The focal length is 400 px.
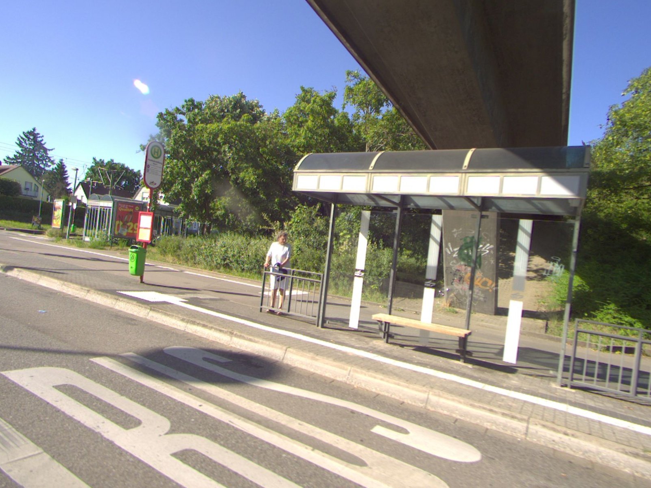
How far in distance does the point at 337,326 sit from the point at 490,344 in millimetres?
3106

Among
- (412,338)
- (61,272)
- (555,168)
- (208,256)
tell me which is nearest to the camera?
(555,168)

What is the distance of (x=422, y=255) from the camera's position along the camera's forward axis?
51.5 feet

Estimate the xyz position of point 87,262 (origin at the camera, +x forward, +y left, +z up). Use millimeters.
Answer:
(14204, 8404, -611)

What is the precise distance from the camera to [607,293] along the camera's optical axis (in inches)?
425

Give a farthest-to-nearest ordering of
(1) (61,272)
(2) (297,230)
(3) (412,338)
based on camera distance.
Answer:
(2) (297,230)
(1) (61,272)
(3) (412,338)

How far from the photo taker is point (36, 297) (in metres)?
7.61

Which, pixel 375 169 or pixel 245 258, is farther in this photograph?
pixel 245 258

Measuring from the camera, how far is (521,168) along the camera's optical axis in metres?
4.69

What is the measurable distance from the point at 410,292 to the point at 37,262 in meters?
11.6

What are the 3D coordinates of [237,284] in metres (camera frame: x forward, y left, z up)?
(13.29, 2.92, -1.28)

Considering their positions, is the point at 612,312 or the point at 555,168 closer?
the point at 555,168

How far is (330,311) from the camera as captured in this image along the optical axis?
31.9 ft

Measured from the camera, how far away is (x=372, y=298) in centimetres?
1258

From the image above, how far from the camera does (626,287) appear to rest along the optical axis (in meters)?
10.7

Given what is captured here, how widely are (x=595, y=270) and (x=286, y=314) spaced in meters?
9.83

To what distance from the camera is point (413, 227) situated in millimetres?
18922

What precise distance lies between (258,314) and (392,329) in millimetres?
2779

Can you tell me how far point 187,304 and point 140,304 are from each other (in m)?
0.93

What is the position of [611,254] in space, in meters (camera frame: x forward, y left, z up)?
(14.43, -10.31, -0.38)

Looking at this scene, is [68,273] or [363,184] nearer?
[363,184]

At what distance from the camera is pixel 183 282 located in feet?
38.2

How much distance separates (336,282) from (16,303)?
8.69 m
